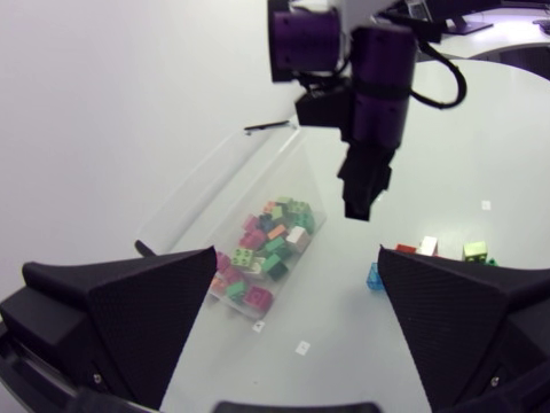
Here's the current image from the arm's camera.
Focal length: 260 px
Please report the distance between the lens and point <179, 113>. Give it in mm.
about 642 mm
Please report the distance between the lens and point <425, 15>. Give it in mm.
about 819 mm
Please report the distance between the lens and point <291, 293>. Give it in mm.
about 385 mm
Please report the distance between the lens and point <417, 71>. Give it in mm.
about 743 mm
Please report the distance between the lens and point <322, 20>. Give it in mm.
about 153 mm
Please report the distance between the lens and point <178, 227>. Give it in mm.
about 418 mm
